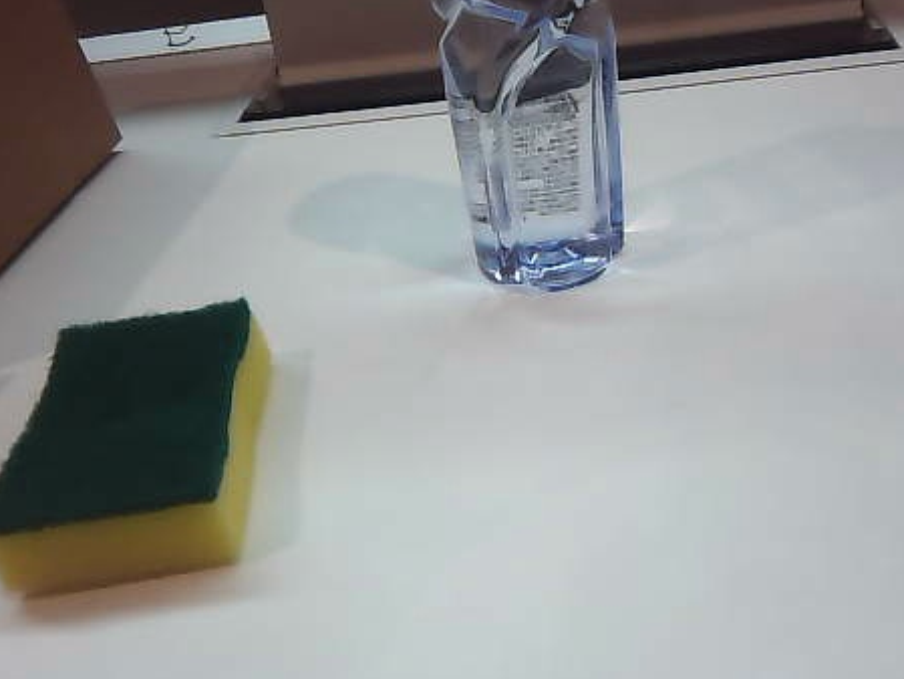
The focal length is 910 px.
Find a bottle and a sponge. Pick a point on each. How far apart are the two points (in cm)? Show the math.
Bottle: pixel (528, 41), depth ≈ 30.2 cm
Sponge: pixel (125, 478), depth ≈ 26.9 cm
Gap in the image plane ≈ 18.5 cm
Depth gap = 30.2 - 26.9 = 3.3 cm
Distance = √(gap in the image plane² + depth gap²) = √(18.5² + 3.3²) = 18.8 cm
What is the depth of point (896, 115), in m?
0.433
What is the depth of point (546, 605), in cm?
24.7
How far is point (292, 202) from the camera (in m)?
0.456
